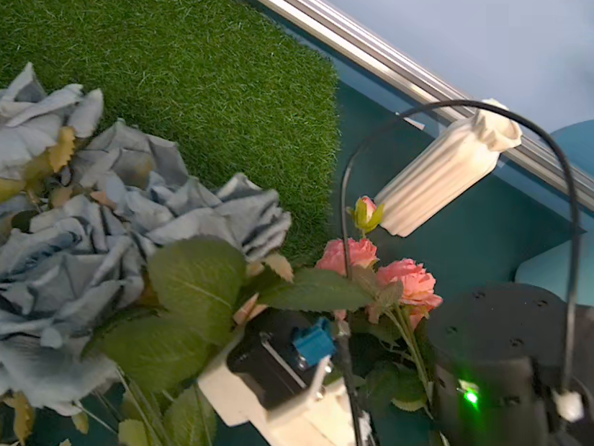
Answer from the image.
- Tell me the distance from the viewpoint to the white ribbed vase @ [456, 161].
a: 227 millimetres
b: 112 millimetres
c: 458 millimetres
d: 924 millimetres
- c
- How big is the white ribbed vase @ [456, 161] along its longest side?
a: 172 millimetres
b: 87 millimetres
c: 44 millimetres
d: 338 millimetres
- a
- Is the width of the white ribbed vase @ [456, 161] above 30 millimetres?
a: Yes
b: No
- a
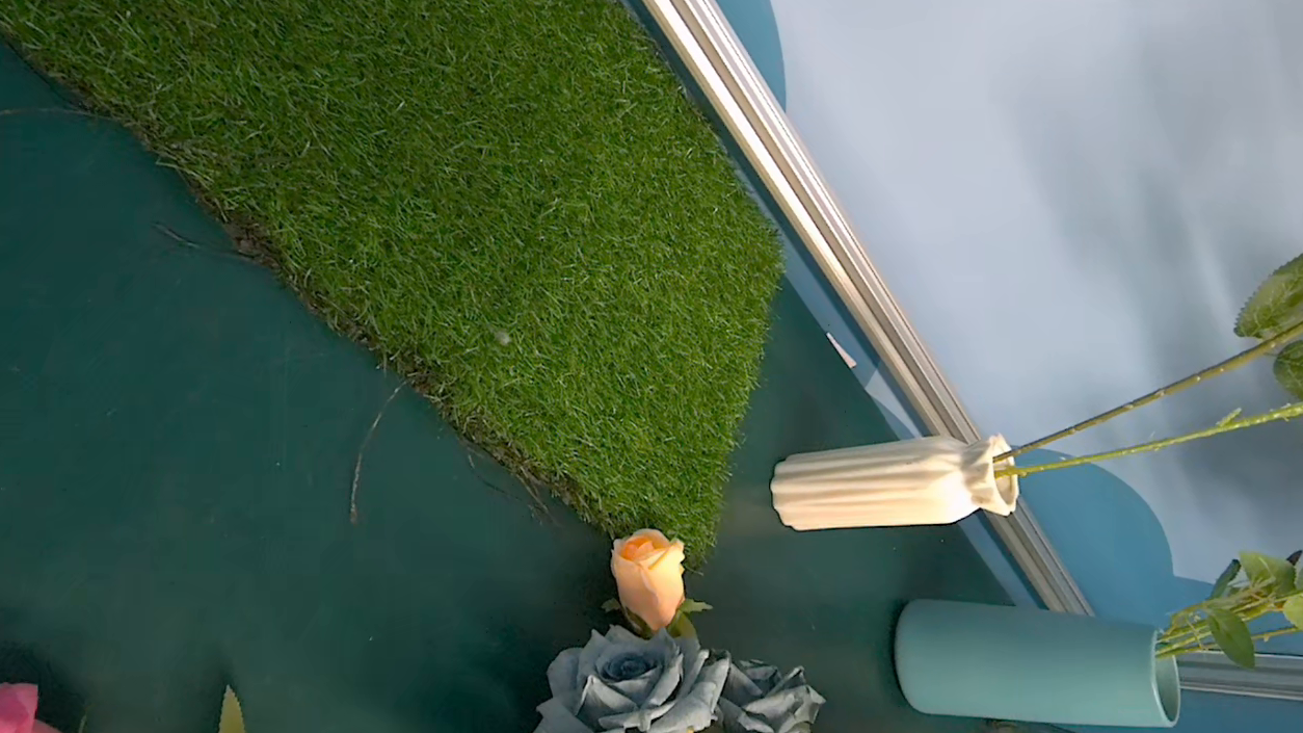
- Tell me the distance from the viewpoint to the white ribbed vase @ [925, 478].
a: 2190 millimetres
b: 1021 millimetres
c: 476 millimetres
- c
